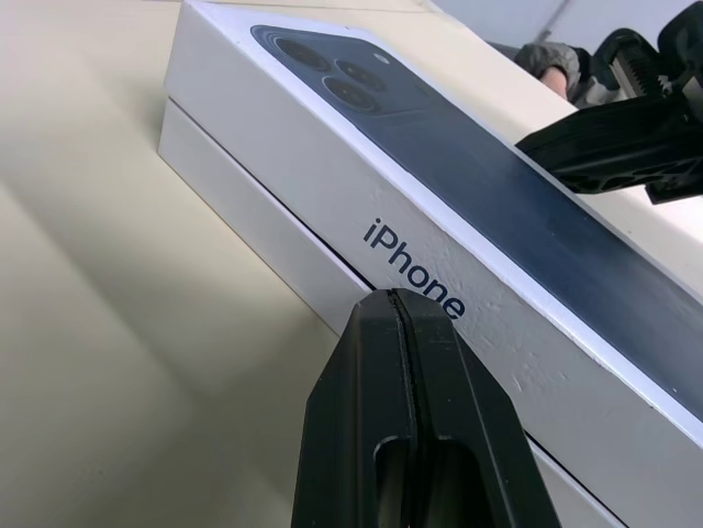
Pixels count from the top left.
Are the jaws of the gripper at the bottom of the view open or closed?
The gripper is closed, with its two jaws pressed together.
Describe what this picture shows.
A black gripper is in front of a white iPhone box on a pale surface, with another black device and part of a person in the background.
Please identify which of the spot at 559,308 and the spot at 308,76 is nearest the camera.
spot at 559,308
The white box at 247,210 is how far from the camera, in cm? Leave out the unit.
11.7
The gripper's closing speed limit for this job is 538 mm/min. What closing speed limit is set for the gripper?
538 mm/min
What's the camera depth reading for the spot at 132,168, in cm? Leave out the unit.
12.9
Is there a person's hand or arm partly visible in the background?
Yes, near the top right.
